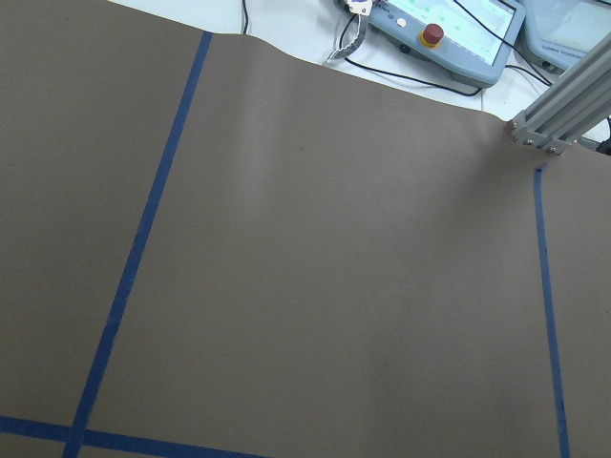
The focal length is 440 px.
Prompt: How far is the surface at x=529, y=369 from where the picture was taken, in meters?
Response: It's about 0.411 meters away.

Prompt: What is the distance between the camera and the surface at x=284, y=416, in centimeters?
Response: That's 34.5 centimeters.

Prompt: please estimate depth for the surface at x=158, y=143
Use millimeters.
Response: 408 millimeters or so.

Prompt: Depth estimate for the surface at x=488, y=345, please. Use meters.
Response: Estimated at 0.412 meters.

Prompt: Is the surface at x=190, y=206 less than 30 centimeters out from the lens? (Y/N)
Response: N

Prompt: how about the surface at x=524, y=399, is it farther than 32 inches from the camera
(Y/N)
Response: N

